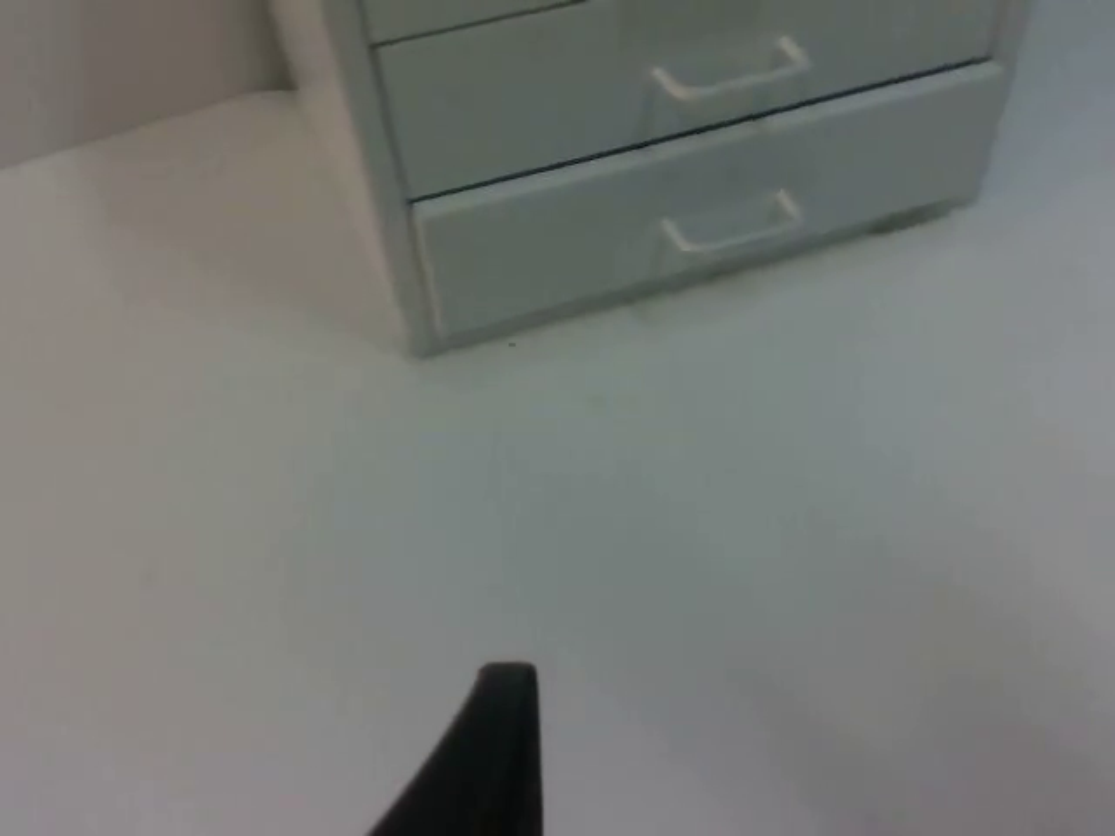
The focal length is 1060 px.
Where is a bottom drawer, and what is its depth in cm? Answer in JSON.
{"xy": [709, 201], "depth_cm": 54.3}
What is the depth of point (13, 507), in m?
0.504
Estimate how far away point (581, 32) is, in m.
0.458
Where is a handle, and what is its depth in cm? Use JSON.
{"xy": [798, 65], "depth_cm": 50.2}
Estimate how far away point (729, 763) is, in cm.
41.2
